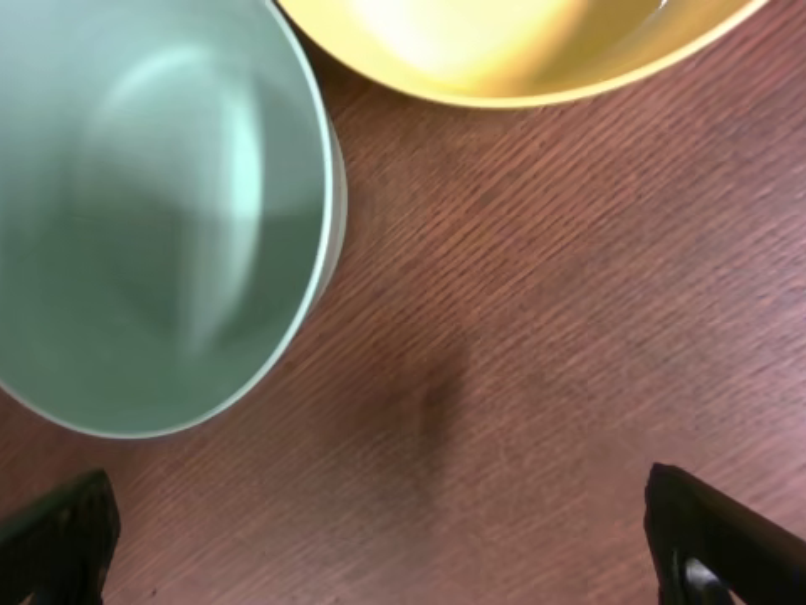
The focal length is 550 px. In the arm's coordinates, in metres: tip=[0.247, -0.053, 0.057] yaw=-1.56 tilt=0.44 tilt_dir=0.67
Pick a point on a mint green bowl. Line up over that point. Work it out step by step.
Mint green bowl: pixel (128, 190)
Spot straight below the gripper: (432, 401)
Gap right in the image: about -0.100 m
Gap up in the image: about 0.063 m
Image right, in the arm's axes = (cos(yaw), sin(yaw)) = (cos(-1.56), sin(-1.56)) = (0.011, -1.000)
Image up, in the arm's axes = (-sin(yaw), cos(yaw)) = (1.000, 0.011)
Move = gap right * image right + gap up * image up = -0.100 * (0.011, -1.000) + 0.063 * (1.000, 0.011) = (0.062, 0.101) m
Target = tip + move = (0.247, -0.053) + (0.062, 0.101) = (0.309, 0.048) m
Distance to move = sqrt(0.062^2 + 0.101^2) = 0.119 m
Lined up before the move (within 0.02 m)? 0.119 >= 0.02, so no
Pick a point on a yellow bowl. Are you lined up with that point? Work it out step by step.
Yellow bowl: pixel (479, 52)
Spot straight below the gripper: (432, 401)
Gap right in the image: about 0.011 m
Gap up in the image: about 0.097 m
Image right, in the arm's axes = (cos(yaw), sin(yaw)) = (cos(-1.56), sin(-1.56)) = (0.011, -1.000)
Image up, in the arm's axes = (-sin(yaw), cos(yaw)) = (1.000, 0.011)
Move = gap right * image right + gap up * image up = 0.011 * (0.011, -1.000) + 0.097 * (1.000, 0.011) = (0.097, -0.010) m
Target = tip + move = (0.247, -0.053) + (0.097, -0.010) = (0.344, -0.063) m
Distance to move = sqrt(0.097^2 + (-0.010)^2) = 0.098 m
Lined up (within 0.02 m)? 0.098 >= 0.02, so no
